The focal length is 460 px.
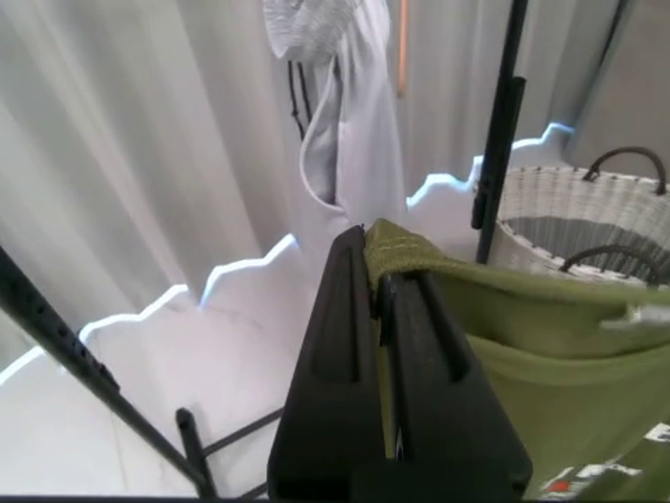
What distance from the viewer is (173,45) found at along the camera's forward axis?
96.9 centimetres

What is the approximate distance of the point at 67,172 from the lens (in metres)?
1.04

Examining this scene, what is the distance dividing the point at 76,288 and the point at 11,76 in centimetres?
57.6

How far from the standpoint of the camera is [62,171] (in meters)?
1.03

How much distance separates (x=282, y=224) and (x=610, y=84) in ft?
3.87

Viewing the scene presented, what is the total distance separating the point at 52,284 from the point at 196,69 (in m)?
0.68

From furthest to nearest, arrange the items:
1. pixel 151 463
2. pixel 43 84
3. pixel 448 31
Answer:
pixel 448 31 > pixel 151 463 > pixel 43 84

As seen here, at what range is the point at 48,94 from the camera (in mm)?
923

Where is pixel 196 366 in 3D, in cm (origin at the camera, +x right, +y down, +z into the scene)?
(-37.8, 31.4, 123.2)

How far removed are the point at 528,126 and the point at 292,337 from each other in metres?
1.19

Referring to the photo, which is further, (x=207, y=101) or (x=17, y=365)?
(x=17, y=365)

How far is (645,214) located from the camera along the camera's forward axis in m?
0.95

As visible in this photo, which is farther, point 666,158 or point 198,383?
point 666,158

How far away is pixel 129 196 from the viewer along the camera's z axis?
44.82 inches

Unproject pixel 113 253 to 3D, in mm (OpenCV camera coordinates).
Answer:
(-598, 6, 1221)

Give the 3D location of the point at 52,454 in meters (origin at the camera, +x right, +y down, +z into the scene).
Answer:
(-0.692, 0.498, 1.096)

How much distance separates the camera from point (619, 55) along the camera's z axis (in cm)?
146.2

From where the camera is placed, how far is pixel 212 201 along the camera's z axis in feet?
4.15

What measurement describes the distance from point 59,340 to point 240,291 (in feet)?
2.73

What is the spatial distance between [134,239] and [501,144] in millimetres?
966

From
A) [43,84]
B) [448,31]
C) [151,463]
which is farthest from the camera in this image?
[448,31]

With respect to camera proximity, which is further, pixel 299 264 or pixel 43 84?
pixel 299 264

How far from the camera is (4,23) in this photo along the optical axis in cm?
82.2
